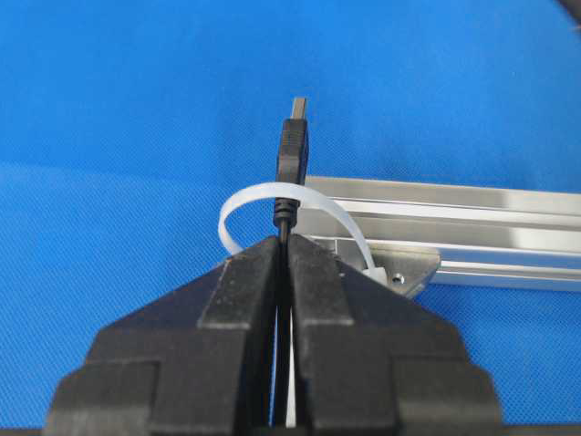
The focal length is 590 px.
Give me the depth of the plug at <292, 150>. (in millimeters) Leave out the unit. 165
Which is closer to the camera if you compare the surface at <440, 263> and the surface at <202, 181>? surface at <440, 263>
Quick one: depth of the surface at <196, 325>, in millimeters? Leave out the unit. 82
Which is closer to the camera if you compare the surface at <102, 404> and the surface at <534, 127>? surface at <102, 404>
